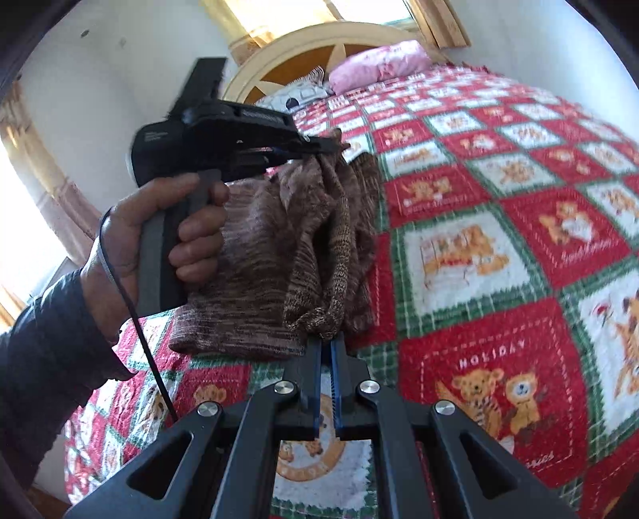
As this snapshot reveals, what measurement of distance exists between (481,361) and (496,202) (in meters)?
0.131

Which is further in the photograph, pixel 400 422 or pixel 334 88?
pixel 334 88

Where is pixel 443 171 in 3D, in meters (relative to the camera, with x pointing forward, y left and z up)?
(0.209, -0.121, 0.103)

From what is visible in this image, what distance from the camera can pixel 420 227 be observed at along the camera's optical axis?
17.2 centimetres

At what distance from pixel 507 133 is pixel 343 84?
107.9cm

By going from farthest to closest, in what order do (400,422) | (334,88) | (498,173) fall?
(334,88), (498,173), (400,422)

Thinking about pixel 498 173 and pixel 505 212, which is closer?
pixel 505 212

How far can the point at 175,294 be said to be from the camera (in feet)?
0.544

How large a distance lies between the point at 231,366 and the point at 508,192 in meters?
0.260

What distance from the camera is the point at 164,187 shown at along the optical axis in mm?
146

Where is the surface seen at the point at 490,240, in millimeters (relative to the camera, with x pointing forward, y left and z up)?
(134, -111, 23)

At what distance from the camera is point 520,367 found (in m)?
0.079

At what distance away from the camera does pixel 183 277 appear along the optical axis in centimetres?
16.7

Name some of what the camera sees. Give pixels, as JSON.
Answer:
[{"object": "cream headboard", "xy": [320, 44]}]

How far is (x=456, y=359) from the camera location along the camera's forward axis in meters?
0.100

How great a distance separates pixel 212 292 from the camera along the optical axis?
0.179m

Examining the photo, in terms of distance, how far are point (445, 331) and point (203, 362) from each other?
181mm

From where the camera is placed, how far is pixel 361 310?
5.41 inches
